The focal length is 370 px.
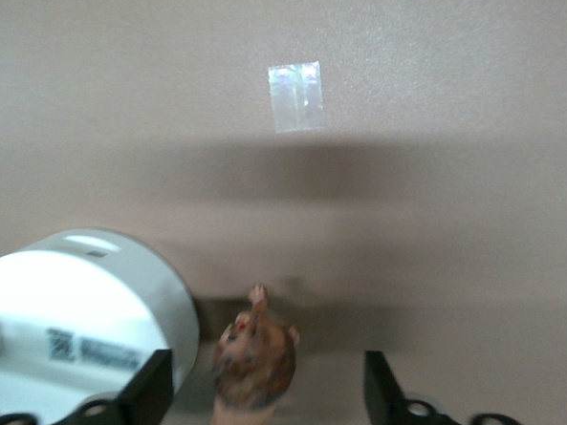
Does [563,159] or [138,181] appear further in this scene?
[138,181]

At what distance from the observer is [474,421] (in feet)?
0.323

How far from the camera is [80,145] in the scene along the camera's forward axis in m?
0.202

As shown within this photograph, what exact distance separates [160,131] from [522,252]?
19.5 cm

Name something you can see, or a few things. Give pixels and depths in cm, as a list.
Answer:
- lion statue (255, 372): 14.3 cm
- white round-based stand (84, 319): 18.8 cm

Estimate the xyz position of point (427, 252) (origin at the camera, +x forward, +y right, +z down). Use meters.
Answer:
(0.189, 0.075, 0.021)

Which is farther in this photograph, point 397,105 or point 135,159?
point 135,159

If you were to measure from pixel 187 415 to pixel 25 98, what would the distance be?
21.0cm

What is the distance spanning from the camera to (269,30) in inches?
6.85

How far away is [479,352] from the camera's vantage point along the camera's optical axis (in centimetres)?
19.8

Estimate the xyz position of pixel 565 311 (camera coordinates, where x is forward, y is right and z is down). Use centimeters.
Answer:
(18.6, 14.7, 5.2)

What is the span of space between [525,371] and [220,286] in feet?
0.577

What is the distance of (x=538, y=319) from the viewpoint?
0.620 ft

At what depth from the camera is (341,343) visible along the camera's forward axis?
8.23 inches

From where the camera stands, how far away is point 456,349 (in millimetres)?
200

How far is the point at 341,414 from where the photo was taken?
22.1 centimetres

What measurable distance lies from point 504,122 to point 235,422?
0.178m

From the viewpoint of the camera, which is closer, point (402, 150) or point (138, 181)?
point (402, 150)
